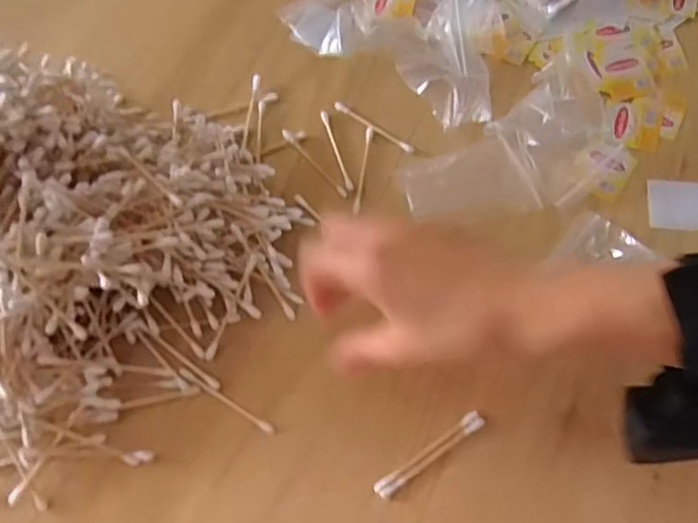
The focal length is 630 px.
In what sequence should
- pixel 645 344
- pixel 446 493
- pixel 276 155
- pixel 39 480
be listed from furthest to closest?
pixel 276 155, pixel 39 480, pixel 446 493, pixel 645 344

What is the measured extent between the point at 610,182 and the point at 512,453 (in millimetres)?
195

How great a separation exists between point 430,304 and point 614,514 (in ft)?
0.58

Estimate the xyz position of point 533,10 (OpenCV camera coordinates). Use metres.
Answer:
(0.145, -0.199, 0.469)

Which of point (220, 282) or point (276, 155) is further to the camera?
point (276, 155)

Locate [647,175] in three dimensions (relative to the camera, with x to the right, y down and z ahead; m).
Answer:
(0.211, -0.061, 0.415)

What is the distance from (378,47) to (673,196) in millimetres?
245

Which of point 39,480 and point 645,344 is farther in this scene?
point 39,480

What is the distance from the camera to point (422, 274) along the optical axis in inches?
11.52

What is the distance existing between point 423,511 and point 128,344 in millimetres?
208

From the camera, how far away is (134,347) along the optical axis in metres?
0.43

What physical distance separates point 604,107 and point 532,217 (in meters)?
0.11

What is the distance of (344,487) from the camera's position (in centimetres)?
37.9

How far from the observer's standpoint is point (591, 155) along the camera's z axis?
0.42m

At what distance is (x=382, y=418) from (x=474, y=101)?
22.9cm

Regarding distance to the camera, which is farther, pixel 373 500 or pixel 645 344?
pixel 373 500

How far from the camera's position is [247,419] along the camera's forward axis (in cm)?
40.1

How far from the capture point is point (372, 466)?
377 mm

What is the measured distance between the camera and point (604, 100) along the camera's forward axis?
1.438 ft

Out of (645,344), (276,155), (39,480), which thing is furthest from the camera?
(276,155)

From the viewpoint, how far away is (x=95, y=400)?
406 millimetres

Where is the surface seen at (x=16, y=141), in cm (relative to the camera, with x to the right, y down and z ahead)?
(-19.0, -7.2, 40.7)

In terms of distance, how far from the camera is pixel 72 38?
0.51m
